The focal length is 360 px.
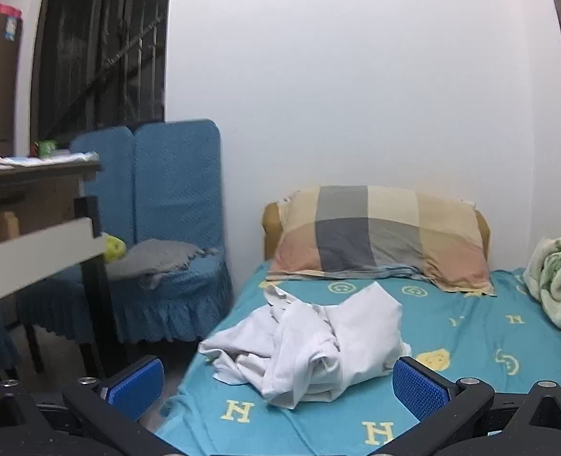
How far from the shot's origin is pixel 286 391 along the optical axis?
41.4cm

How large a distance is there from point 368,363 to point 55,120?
1.84 m

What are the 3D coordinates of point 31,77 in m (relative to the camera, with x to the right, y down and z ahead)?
(-1.372, -0.898, 1.508)

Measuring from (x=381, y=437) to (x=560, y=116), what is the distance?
1298 millimetres

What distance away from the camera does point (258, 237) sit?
1398 mm

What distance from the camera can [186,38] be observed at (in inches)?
51.77

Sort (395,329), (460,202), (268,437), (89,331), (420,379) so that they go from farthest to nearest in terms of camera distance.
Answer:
(460,202) → (89,331) → (395,329) → (268,437) → (420,379)

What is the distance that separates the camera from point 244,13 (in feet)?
4.16

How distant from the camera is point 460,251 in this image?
101.4cm

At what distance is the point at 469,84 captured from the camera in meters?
1.19

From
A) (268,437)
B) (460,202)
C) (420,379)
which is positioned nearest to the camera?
(420,379)

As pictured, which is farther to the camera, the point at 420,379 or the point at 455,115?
the point at 455,115

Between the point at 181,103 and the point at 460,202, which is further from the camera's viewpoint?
the point at 181,103

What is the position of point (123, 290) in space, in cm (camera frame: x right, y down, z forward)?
(-47.5, 17.7, 98.9)

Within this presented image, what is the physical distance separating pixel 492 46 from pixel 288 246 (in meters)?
1.19

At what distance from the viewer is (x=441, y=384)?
100mm

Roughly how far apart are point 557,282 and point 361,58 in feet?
3.36

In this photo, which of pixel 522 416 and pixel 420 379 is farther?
pixel 420 379

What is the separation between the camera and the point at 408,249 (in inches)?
40.91

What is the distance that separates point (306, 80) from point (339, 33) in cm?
24.4

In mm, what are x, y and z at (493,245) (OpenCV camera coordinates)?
(855, 47, 1251)

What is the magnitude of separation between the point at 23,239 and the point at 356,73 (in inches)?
47.47

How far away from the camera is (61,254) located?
59.5 cm
